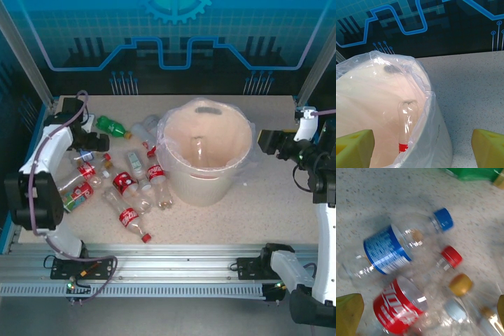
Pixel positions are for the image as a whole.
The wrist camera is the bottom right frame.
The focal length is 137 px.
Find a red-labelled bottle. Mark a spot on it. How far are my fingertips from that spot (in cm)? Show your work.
Where the fingertips would meet: at (429, 301), depth: about 9.3 cm
Red-labelled bottle: at (398, 308), depth: about 16.3 cm
Ahead = object depth - fingertip depth = 16.3 - 9.3 = 7.0 cm
Right of the fingertips: about -3.7 cm
Down from the fingertips: about 3.4 cm
Straight-line distance = sqrt(ahead^2 + right^2 + down^2) = sqrt(7.0^2 + (-3.7)^2 + 3.4^2) = 8.6 cm
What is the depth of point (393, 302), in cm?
16.6
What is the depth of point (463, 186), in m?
0.211
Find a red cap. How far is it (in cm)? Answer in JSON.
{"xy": [452, 256], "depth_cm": 18.0}
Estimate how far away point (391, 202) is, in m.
0.213
